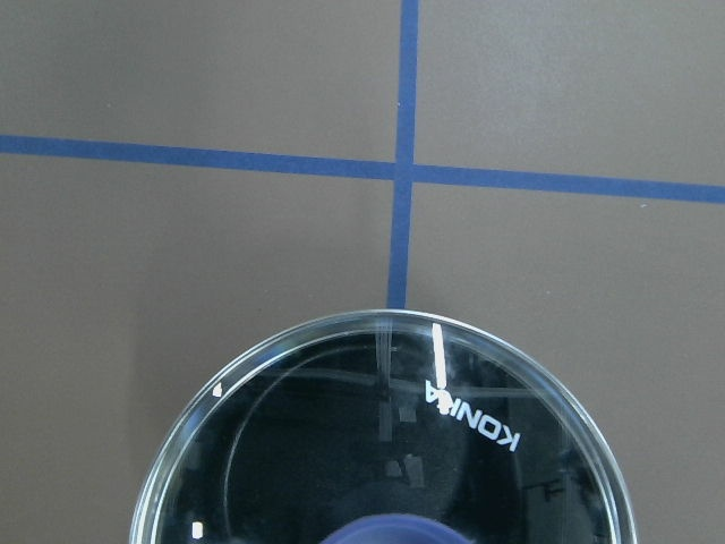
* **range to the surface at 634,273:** 0.29 m
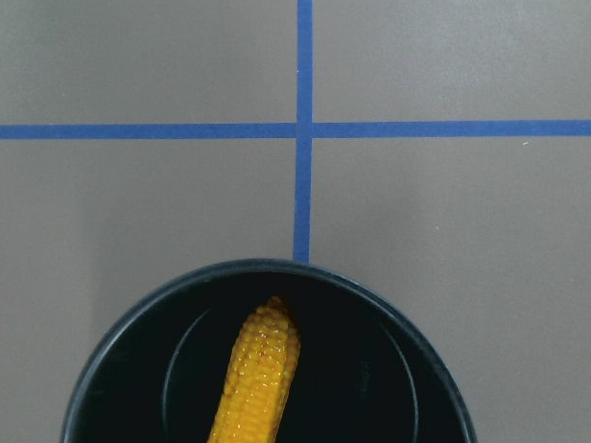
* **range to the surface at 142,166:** 0.29 m
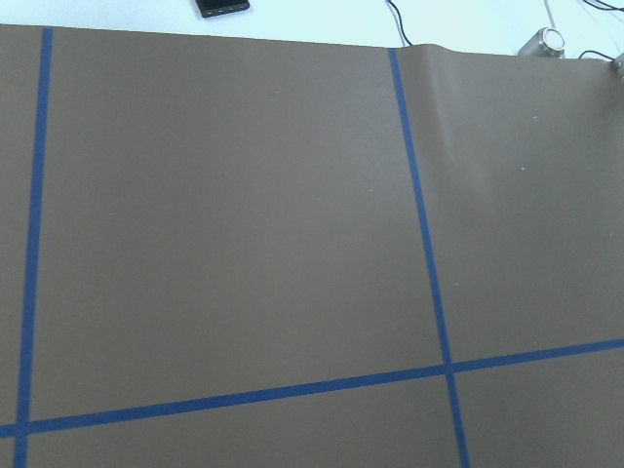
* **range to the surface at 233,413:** 0.42 m
